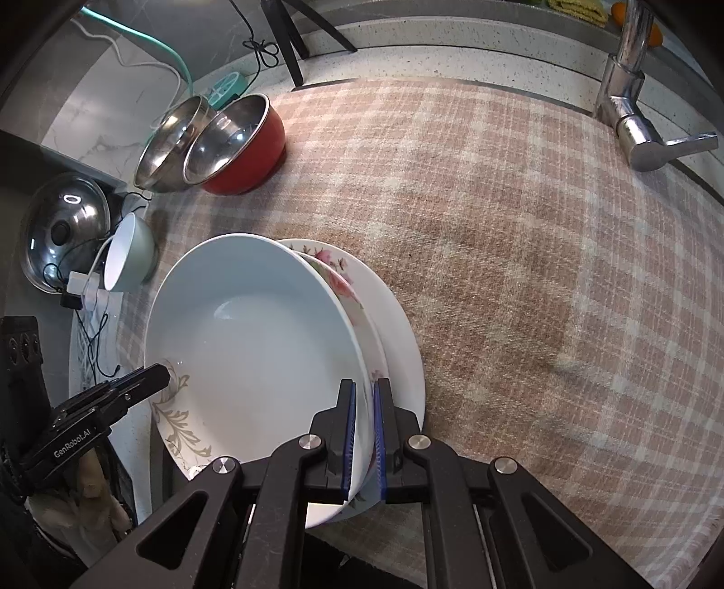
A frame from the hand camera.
The range from the camera to point [541, 315] is 14.7 cm.
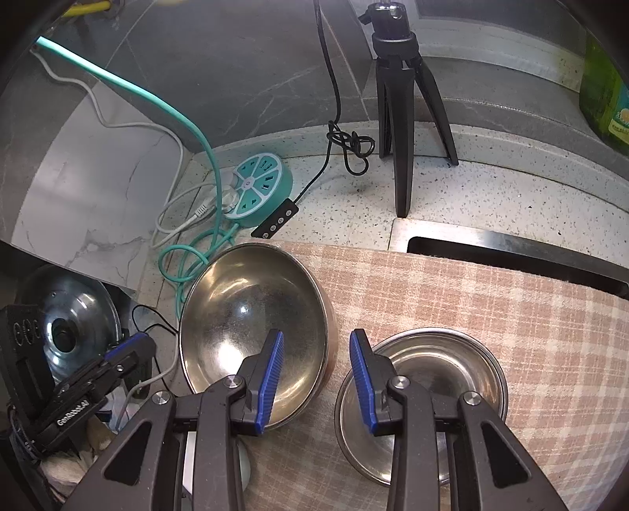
The range from the camera to point [479, 280] is 17.3 cm.
